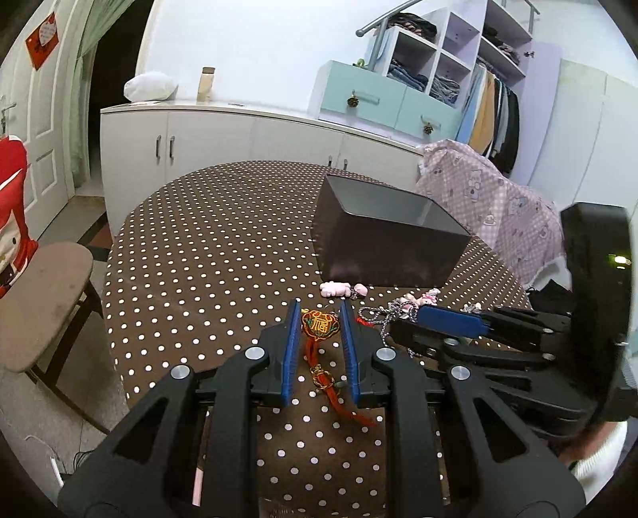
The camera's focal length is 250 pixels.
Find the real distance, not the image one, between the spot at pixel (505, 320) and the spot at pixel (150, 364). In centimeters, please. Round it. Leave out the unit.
23
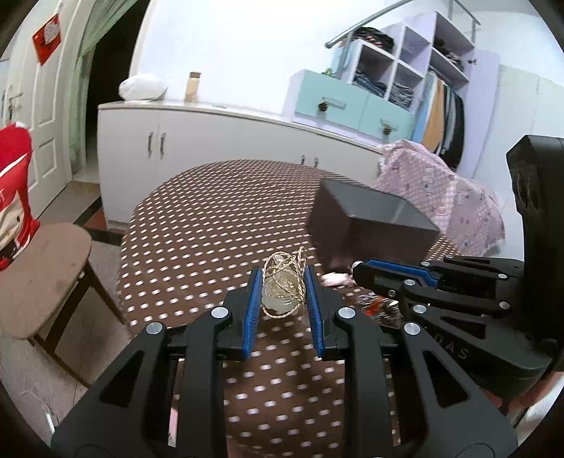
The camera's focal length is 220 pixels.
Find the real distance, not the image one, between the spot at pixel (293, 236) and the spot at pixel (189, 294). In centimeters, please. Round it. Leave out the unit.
14
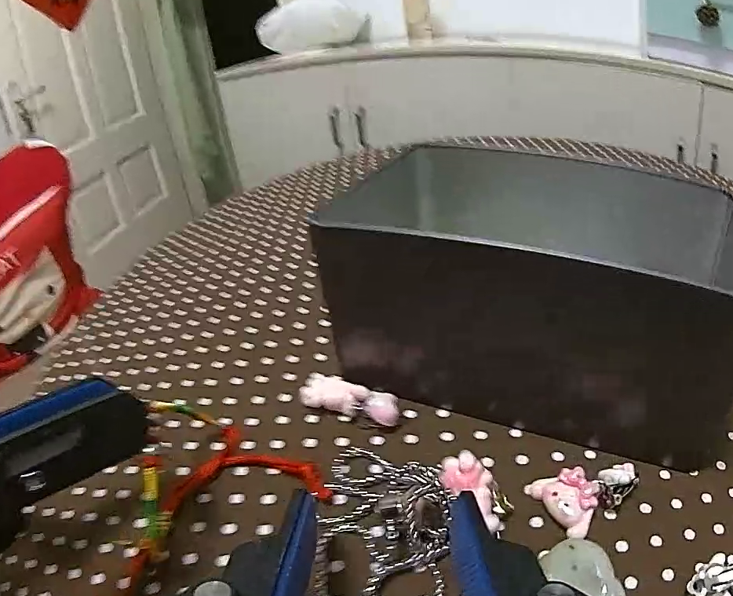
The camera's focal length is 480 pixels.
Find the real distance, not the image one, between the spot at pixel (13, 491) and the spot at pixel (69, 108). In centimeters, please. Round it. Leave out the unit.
196
